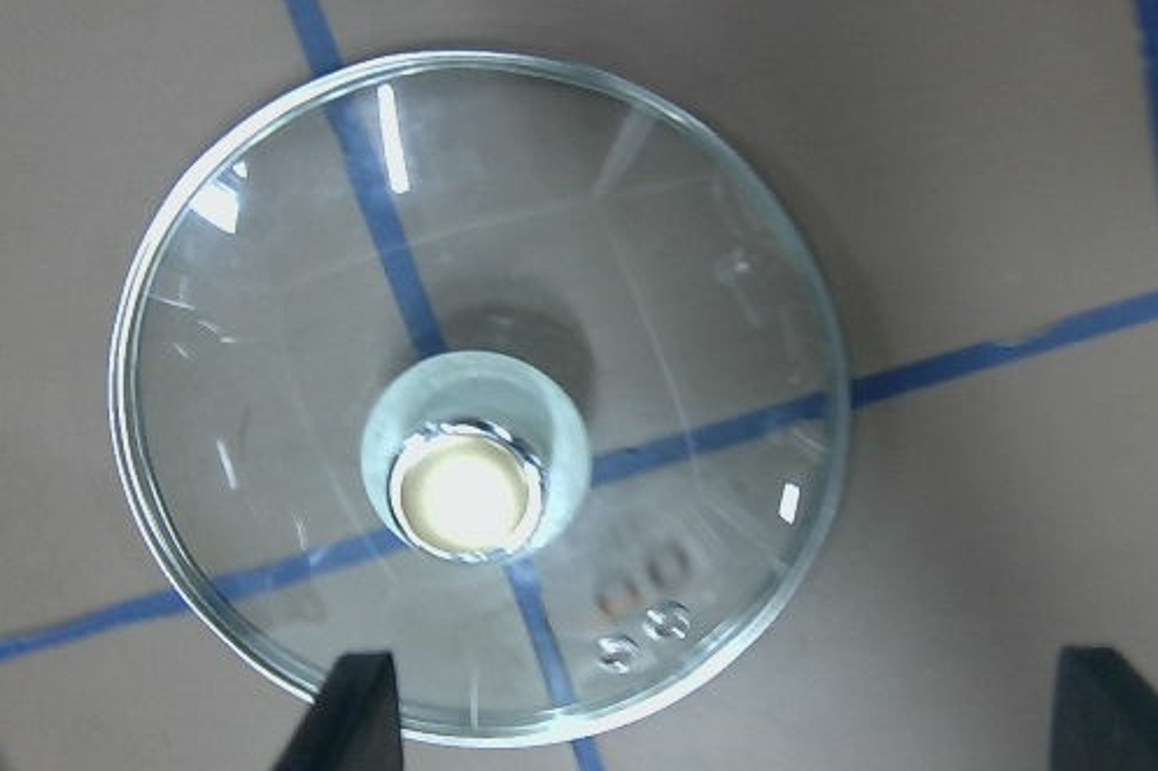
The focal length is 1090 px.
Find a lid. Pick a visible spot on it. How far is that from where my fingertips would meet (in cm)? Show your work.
Where the fingertips would meet: at (724, 677), depth ≈ 15.9 cm
Lid: at (476, 392), depth ≈ 31.1 cm
Forward = object depth - fingertip depth = 31.1 - 15.9 = 15.2 cm
Right of the fingertips ≈ -6.0 cm
Down from the fingertips ≈ -4.5 cm
Distance = √(forward² + right² + down²) = √(15.2² + (-6.0)² + (-4.5)²) = 16.9 cm
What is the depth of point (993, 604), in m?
0.388
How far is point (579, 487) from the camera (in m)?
0.337
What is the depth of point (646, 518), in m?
0.372
